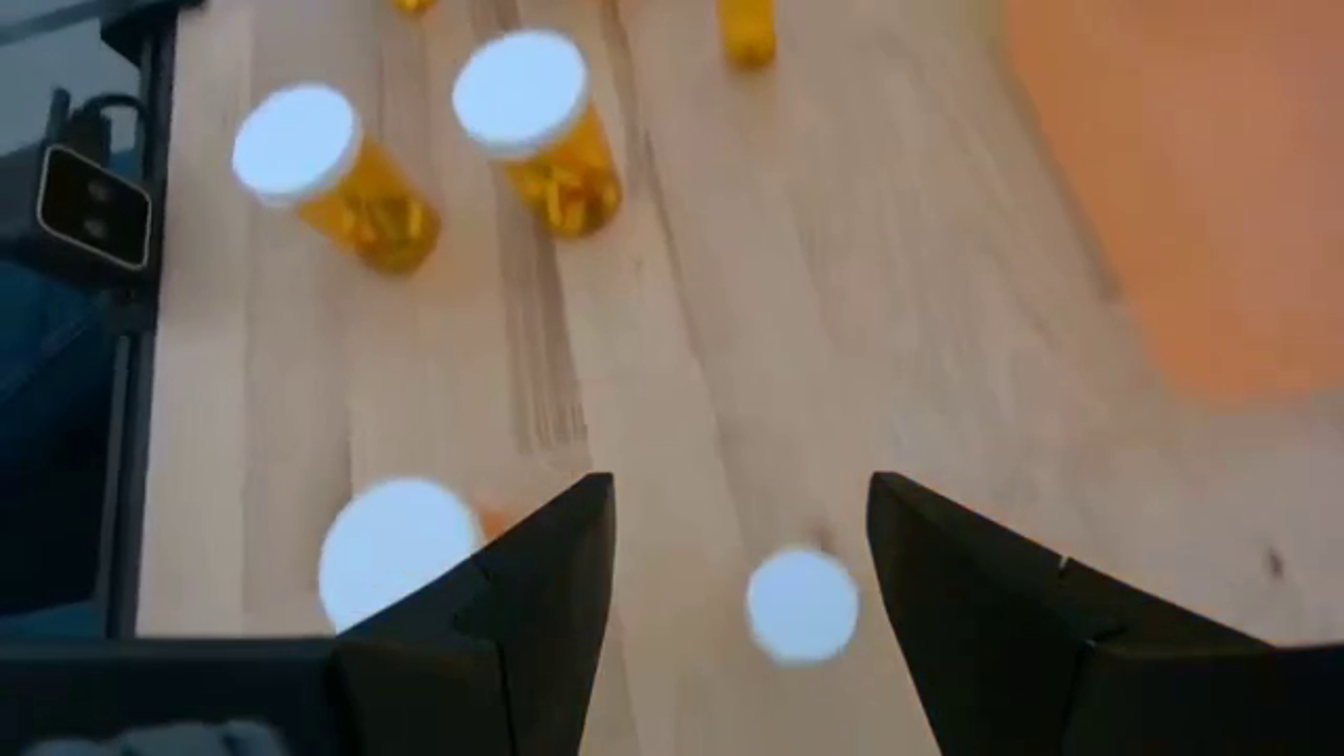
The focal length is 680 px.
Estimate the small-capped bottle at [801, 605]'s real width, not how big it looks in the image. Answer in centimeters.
About 2.7 centimeters
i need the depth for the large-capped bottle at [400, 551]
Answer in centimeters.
About 17.9 centimeters
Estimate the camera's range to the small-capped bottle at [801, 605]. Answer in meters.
About 0.167 meters
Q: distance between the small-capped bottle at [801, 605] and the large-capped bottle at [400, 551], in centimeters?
About 10.5 centimeters
